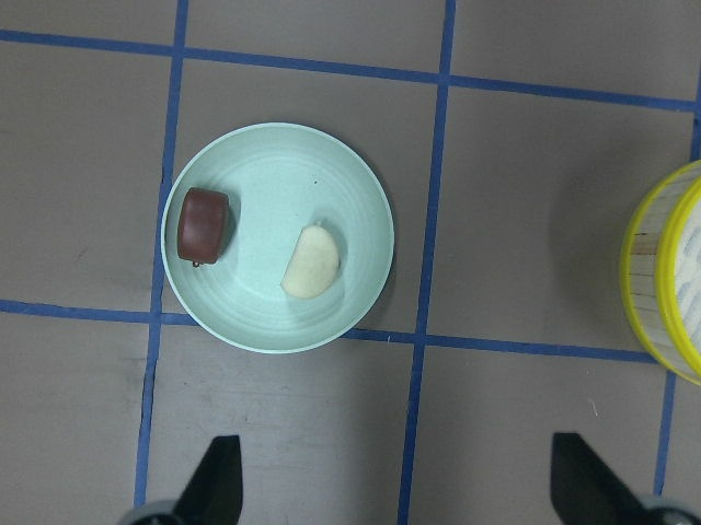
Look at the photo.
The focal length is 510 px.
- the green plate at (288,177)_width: 20.0 cm
